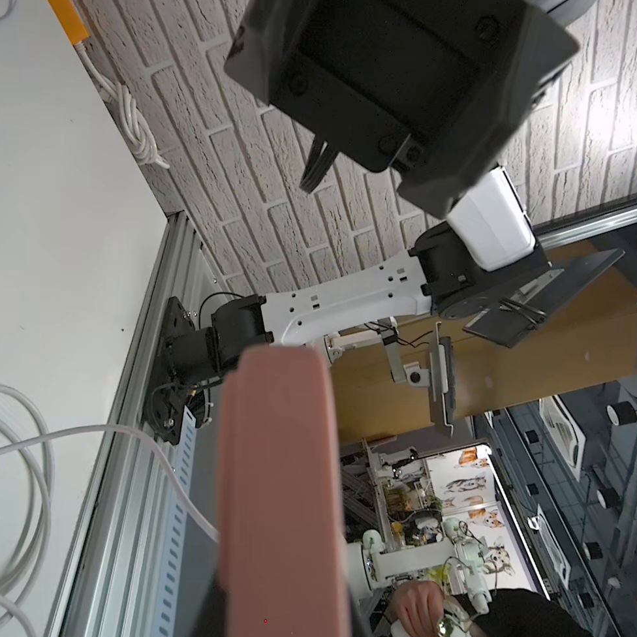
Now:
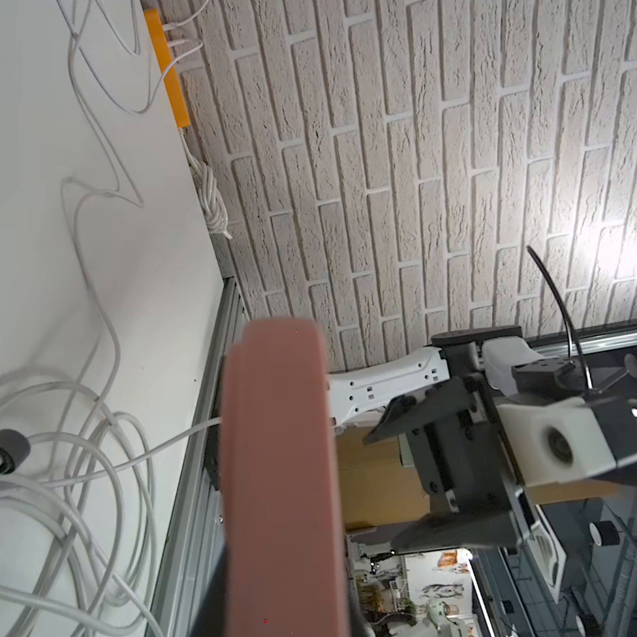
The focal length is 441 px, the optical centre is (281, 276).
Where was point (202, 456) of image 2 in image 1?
[140, 408]
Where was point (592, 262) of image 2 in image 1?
[582, 133]
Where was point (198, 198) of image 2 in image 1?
[115, 124]
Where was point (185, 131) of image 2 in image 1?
[87, 45]
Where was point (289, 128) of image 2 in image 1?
[208, 23]
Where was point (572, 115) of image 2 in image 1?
out of view
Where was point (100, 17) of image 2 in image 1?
out of view
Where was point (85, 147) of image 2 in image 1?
out of view
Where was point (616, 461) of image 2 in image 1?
moved
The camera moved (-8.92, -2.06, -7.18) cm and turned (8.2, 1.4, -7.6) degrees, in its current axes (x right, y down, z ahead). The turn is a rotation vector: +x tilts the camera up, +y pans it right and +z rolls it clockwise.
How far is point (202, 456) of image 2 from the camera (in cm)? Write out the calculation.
In image 1: (140, 408)
Lens distortion: small, but non-square pixels can throw off triangulation
Depth by eye ≈ 51.3 cm
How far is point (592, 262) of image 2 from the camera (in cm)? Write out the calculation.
In image 1: (582, 133)
Lens distortion: small, but non-square pixels can throw off triangulation
Depth by eye ≈ 79.7 cm
